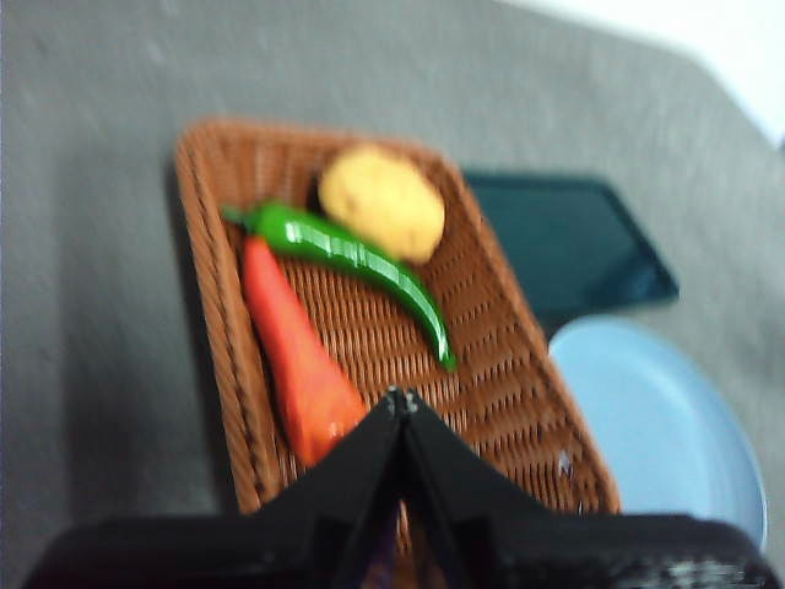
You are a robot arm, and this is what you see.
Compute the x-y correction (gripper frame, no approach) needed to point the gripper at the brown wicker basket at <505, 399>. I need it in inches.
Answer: The sideways and vertical offset from the gripper's axis to the brown wicker basket at <505, 399> is 2.5 inches right and 4.2 inches down.
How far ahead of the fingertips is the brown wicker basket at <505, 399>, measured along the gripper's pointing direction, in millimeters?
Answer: Depth-wise, along the approach, the brown wicker basket at <505, 399> lies in front of the fingers by 180 millimeters.
